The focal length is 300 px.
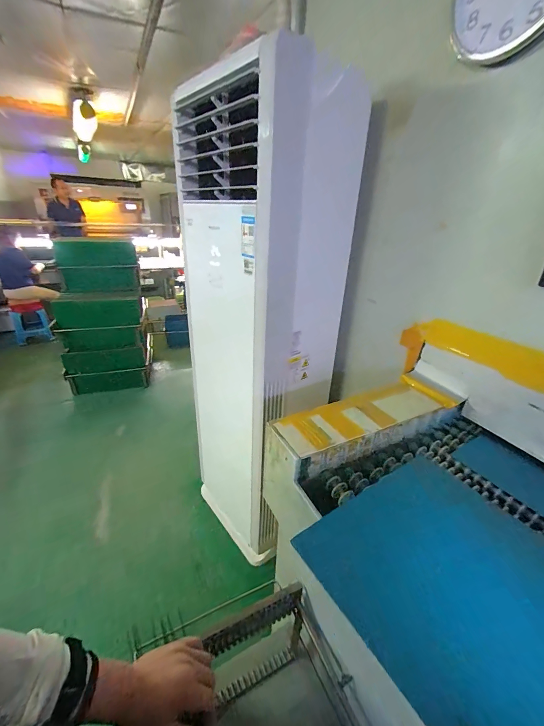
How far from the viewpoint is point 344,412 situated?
2.629ft

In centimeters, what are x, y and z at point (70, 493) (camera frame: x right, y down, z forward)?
(-119.4, 77.3, 180.8)

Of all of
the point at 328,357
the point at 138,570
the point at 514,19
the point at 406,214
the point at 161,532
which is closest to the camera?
the point at 514,19

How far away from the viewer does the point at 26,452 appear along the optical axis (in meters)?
1.971

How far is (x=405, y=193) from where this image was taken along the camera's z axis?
0.954 meters

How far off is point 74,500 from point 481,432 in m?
2.069

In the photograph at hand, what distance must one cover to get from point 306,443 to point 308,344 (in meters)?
0.528

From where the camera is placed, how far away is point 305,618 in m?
0.742

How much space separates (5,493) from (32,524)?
0.954ft

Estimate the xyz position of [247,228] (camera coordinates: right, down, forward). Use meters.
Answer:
(-0.073, -0.397, 0.901)

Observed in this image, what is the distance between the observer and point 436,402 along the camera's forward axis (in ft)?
2.936

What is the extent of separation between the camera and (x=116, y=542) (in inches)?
62.81

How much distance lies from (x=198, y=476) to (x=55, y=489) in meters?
0.832

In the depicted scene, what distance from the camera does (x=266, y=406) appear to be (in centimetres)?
108.0

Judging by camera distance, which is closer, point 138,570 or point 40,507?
point 138,570

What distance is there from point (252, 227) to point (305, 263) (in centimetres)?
30.8

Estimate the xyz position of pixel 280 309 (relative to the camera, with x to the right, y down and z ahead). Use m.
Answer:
(0.027, -0.176, 0.999)

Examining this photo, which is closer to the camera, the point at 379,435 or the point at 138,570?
the point at 379,435

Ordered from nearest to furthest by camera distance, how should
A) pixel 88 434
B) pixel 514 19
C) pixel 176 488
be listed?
pixel 514 19, pixel 176 488, pixel 88 434

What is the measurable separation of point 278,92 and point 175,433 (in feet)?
6.635

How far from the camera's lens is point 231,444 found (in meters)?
1.788

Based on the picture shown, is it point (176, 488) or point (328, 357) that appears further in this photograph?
point (176, 488)

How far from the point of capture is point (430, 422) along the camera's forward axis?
89.2 cm
